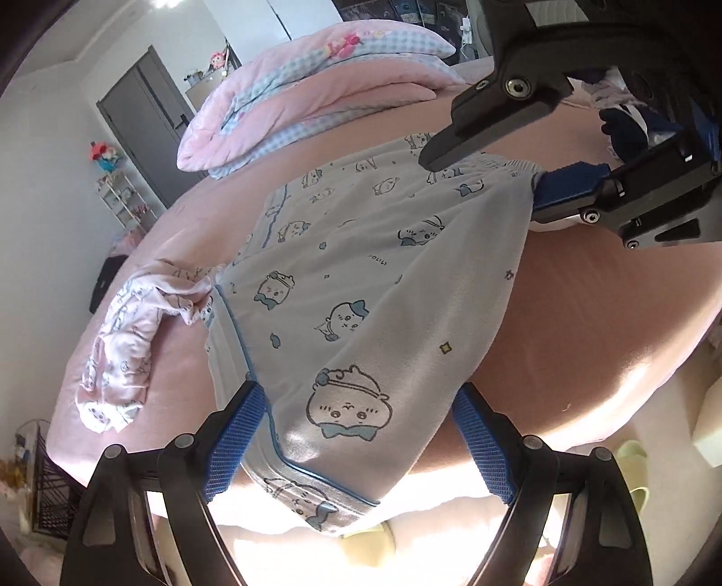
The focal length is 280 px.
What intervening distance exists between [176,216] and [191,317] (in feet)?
2.685

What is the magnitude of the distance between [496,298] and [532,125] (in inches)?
16.52

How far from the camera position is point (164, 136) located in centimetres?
174.1

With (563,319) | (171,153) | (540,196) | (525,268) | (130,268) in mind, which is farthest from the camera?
(171,153)

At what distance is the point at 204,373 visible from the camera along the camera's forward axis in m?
0.213

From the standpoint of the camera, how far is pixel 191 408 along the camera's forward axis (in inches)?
7.53

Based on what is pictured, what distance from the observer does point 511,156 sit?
260mm

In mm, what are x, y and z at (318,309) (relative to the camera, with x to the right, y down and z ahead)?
(-27, 0, 197)

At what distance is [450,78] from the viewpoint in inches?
22.32

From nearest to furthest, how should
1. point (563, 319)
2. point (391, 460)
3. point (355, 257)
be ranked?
point (391, 460)
point (563, 319)
point (355, 257)

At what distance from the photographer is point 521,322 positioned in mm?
141

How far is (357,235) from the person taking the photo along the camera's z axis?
0.228m

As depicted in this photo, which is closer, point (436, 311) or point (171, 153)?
point (436, 311)

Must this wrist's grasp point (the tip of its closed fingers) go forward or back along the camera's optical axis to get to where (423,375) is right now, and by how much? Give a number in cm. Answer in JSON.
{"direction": "back", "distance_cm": 2.7}

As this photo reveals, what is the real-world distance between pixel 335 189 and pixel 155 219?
2.554m

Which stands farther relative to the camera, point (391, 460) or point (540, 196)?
point (391, 460)

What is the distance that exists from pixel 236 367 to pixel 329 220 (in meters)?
0.175

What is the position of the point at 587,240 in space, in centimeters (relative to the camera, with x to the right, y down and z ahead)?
(17.3, -5.2, 15.1)

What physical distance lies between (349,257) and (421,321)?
13.1 cm

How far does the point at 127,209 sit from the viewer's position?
1683mm

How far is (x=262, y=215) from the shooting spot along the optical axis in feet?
1.276

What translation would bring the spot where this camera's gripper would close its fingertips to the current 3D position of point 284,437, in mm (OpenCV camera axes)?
(-35, 27, -8)

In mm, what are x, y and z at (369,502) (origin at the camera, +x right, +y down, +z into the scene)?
(6, 87, 105)

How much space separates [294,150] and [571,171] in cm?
76.5

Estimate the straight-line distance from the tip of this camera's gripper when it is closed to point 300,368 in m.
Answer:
0.049

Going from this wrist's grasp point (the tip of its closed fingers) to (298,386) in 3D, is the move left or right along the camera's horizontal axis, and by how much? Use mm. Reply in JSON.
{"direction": "left", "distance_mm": 33}

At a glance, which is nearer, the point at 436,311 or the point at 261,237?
the point at 436,311
